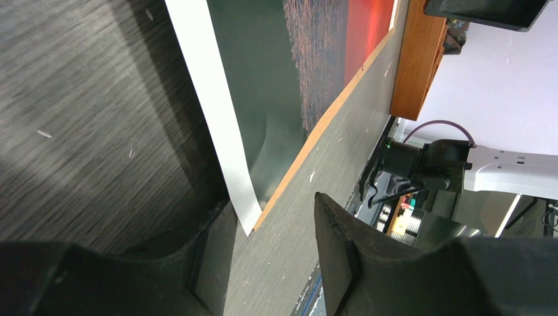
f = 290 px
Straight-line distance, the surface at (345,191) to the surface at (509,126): 562 millimeters.
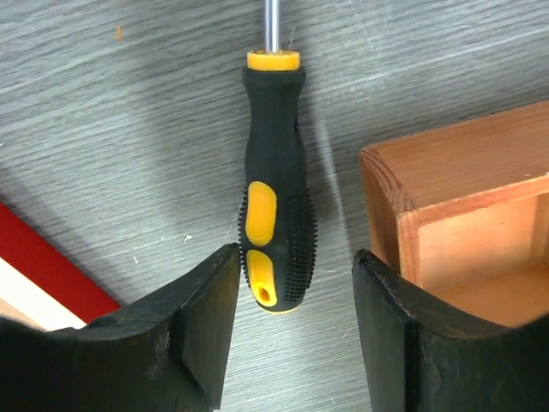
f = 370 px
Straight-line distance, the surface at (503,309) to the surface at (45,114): 208 millimeters.
